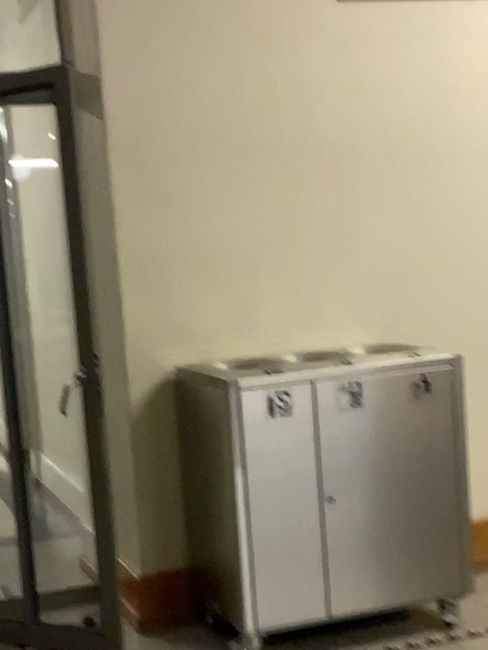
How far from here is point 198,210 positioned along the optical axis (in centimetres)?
421

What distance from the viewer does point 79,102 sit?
4.12 meters

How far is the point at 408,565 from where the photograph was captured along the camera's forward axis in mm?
3904

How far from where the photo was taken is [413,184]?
454cm

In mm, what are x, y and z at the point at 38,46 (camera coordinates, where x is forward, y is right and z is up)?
(4883, -912, 1235)

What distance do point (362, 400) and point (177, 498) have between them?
0.89 m

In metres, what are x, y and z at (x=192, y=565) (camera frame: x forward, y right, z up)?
(4.28, -0.20, -0.95)

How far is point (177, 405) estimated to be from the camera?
418cm

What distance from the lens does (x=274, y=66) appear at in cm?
429

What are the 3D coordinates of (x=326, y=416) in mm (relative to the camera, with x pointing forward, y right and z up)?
(3770, 282, -313)

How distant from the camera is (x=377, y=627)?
13.1ft

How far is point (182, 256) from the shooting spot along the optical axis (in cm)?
420

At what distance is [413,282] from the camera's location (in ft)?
14.9

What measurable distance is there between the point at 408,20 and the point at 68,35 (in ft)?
4.45
